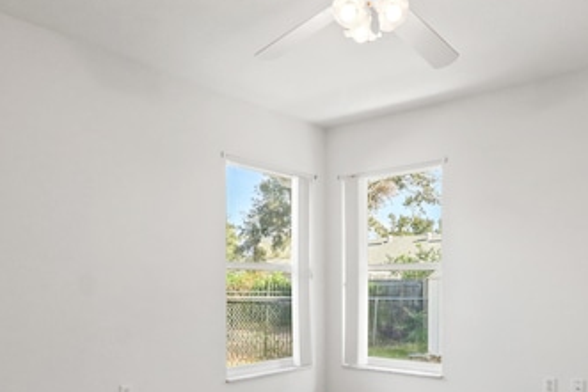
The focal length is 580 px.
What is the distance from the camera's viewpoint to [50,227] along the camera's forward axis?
329 cm

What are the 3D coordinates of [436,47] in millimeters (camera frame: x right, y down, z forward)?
(643, -662, 2653)

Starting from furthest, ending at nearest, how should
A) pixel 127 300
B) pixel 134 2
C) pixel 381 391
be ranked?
pixel 381 391 > pixel 127 300 > pixel 134 2

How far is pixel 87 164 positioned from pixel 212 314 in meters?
1.31

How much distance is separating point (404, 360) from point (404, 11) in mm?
2992

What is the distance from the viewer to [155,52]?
3.65 meters

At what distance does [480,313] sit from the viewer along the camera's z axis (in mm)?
3986

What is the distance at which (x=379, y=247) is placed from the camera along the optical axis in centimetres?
478

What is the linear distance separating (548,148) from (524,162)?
0.18m

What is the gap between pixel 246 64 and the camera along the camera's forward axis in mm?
3773

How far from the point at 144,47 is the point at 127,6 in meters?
0.50

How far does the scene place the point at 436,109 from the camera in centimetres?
442

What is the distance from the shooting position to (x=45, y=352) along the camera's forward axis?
3170mm

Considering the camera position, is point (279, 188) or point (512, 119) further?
point (279, 188)

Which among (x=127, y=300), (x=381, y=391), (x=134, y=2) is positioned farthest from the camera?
(x=381, y=391)

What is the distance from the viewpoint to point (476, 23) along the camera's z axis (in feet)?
10.2

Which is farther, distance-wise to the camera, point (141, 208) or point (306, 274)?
point (306, 274)

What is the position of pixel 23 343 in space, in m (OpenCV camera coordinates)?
(-1.39, 0.77, 3.09)

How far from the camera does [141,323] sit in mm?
3638

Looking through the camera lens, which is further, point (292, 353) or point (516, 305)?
point (292, 353)

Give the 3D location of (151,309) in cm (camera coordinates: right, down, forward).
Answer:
(-89, 72, 371)

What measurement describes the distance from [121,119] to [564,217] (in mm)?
2849

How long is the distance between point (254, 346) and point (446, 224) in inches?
67.9
